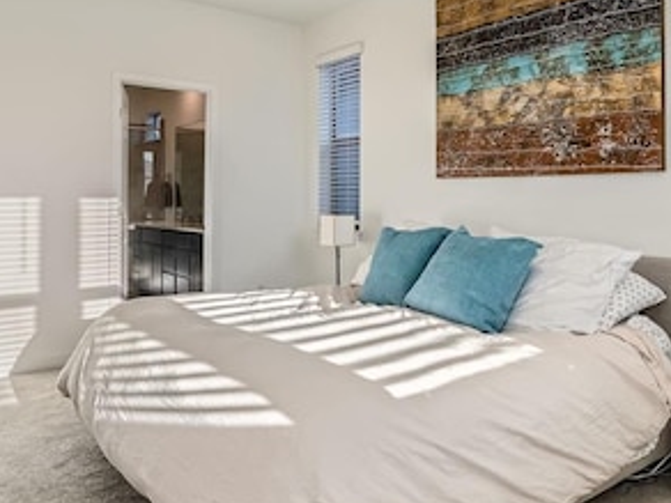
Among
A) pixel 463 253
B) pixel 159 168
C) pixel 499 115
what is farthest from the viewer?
pixel 159 168

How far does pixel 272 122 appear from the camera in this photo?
204 inches

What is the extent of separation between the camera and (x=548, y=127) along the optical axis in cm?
328

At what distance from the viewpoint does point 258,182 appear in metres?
5.14

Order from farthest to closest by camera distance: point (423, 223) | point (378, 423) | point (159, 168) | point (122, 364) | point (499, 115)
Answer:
point (159, 168) → point (423, 223) → point (499, 115) → point (122, 364) → point (378, 423)

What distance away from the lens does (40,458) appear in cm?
292

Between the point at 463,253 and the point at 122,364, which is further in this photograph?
the point at 463,253

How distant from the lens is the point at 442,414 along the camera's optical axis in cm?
171

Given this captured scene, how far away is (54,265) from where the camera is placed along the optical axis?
14.1ft

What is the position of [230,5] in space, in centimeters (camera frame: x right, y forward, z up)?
(-82, 477, 197)

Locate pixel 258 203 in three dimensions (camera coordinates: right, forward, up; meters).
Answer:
(-0.63, 5.15, 0.42)

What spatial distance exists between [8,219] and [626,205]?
3803mm

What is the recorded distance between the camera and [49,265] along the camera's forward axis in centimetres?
428

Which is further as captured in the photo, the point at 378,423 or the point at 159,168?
the point at 159,168

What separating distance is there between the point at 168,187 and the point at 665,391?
19.7 ft

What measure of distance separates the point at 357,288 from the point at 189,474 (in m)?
2.09

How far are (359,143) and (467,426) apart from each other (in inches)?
129

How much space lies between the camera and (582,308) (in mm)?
2598

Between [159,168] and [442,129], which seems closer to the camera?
[442,129]

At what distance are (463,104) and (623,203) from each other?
122 centimetres

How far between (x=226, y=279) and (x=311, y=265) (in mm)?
747

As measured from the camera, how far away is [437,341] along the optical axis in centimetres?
235

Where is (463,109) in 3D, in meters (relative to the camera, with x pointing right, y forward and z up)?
(0.82, 3.78, 0.91)
